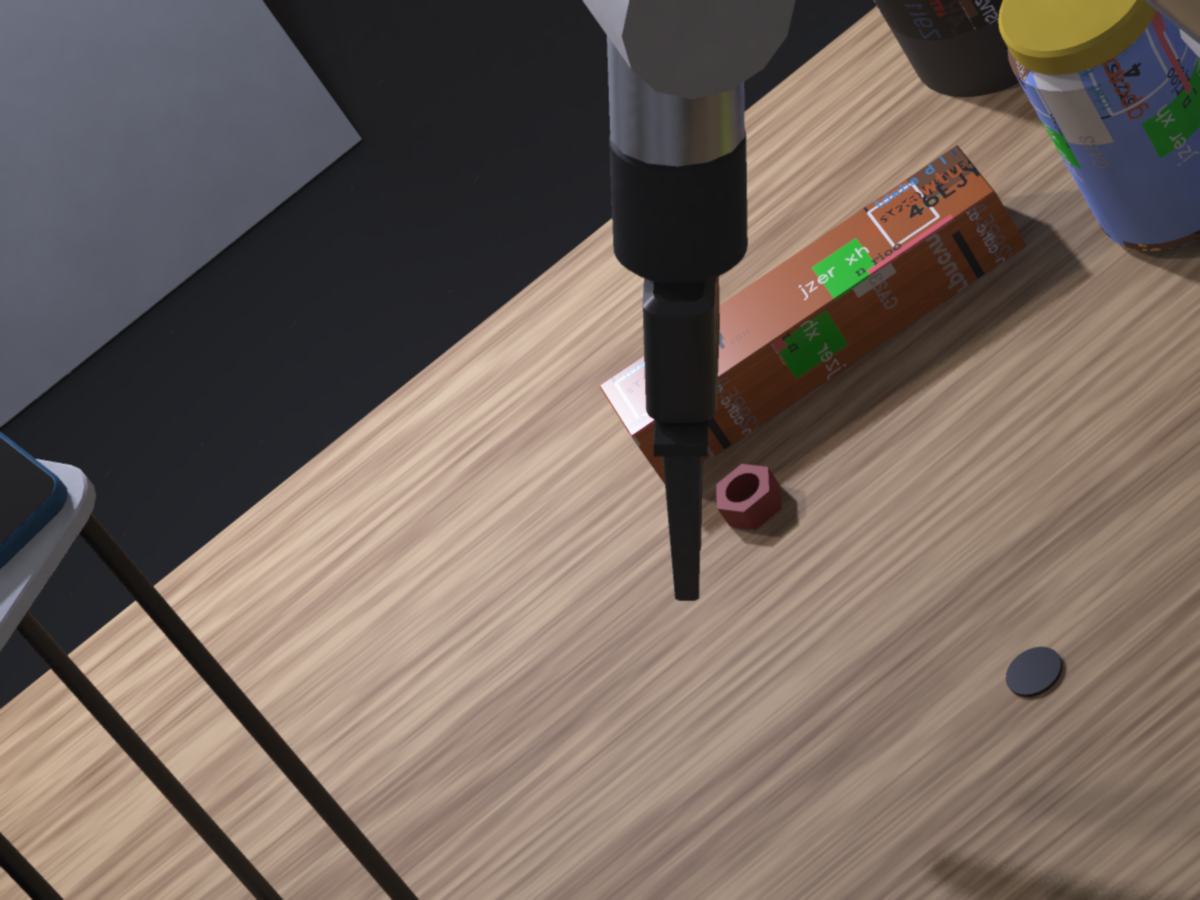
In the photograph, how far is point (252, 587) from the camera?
6.839ft

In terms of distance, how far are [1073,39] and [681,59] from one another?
0.978ft

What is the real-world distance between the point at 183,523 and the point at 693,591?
1.380m

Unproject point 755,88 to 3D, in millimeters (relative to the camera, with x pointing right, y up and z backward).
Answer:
(112, 261, -3141)

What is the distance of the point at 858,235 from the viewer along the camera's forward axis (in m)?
1.987

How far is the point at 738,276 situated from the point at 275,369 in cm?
115.9

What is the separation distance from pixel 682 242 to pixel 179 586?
1.680 ft

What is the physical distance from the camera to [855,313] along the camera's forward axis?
197.6 centimetres

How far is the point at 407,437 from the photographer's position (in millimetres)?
2103

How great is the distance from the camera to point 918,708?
1837 millimetres

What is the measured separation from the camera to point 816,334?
197.5 centimetres

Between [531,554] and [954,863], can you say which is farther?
[531,554]

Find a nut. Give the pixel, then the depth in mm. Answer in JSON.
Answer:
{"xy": [743, 488], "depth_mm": 1965}

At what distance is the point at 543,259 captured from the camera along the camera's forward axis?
10.258ft

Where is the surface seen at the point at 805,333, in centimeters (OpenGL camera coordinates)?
(9.3, 5.3, -197.2)

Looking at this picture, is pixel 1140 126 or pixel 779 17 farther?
pixel 1140 126

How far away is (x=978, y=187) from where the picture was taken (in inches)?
77.58

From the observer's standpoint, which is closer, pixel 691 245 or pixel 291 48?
pixel 691 245
